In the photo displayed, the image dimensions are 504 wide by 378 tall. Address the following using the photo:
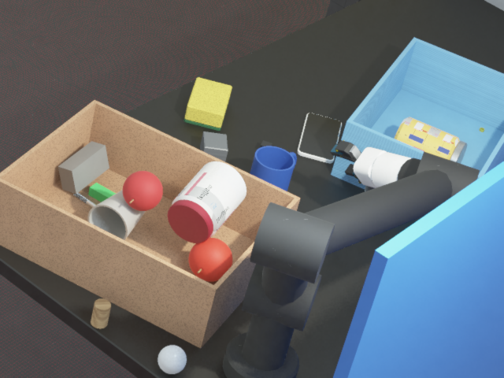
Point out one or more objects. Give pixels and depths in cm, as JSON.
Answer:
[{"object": "block", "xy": [83, 167], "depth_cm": 256.5}, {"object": "cylinder", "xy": [101, 313], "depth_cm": 231.5}]

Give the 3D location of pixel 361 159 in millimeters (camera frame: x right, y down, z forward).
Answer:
(184, -49, 2552)

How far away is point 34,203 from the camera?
236.5cm

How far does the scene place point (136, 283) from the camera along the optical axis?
2.344m

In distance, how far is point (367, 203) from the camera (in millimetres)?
2217

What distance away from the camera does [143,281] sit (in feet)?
7.664

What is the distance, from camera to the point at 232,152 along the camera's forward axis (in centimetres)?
278.6

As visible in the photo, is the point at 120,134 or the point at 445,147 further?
the point at 445,147

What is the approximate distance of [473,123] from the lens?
3.039 m

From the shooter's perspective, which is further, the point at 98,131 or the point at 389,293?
the point at 98,131

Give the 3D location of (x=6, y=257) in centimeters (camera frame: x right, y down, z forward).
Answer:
(-38.9, 10.8, 242.2)

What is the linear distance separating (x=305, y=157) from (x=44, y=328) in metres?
1.050

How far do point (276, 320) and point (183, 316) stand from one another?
0.583ft

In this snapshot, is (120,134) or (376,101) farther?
(376,101)

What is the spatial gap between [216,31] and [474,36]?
1649mm

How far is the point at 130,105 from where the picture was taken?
4.427 metres

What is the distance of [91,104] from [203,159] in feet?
0.716

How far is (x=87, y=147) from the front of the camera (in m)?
2.598
